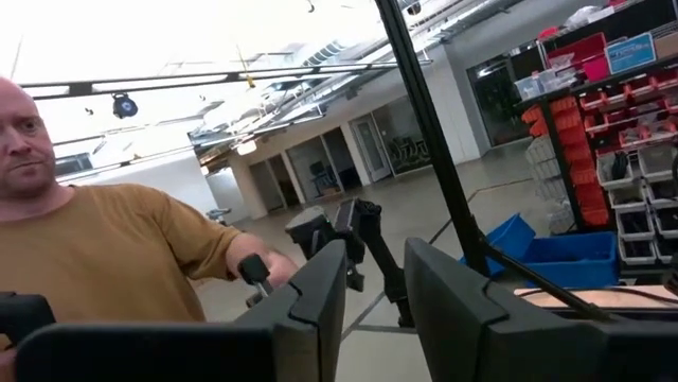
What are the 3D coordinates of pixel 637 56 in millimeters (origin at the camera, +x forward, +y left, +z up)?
(1749, -1534, 707)

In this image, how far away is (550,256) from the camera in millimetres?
2426

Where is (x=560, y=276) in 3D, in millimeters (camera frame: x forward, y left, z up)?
(2140, -1391, -524)

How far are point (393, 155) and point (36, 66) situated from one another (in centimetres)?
482.0

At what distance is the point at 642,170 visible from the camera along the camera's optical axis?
1.852 m

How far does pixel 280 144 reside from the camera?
19.677ft

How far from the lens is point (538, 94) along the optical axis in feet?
8.383

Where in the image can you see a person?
(101, 264)

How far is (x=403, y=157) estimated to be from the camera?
20.092ft

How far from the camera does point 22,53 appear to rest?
2.816 m

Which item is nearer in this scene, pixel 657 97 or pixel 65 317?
pixel 65 317

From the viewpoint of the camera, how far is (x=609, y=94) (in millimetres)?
1906

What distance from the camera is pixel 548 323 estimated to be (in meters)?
0.056

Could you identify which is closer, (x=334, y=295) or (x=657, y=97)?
(x=334, y=295)

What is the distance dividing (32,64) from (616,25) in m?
5.487

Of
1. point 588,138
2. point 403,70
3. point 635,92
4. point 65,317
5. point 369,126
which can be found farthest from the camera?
point 369,126

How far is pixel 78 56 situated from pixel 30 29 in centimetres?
49.1

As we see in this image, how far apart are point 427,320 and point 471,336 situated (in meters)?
0.023
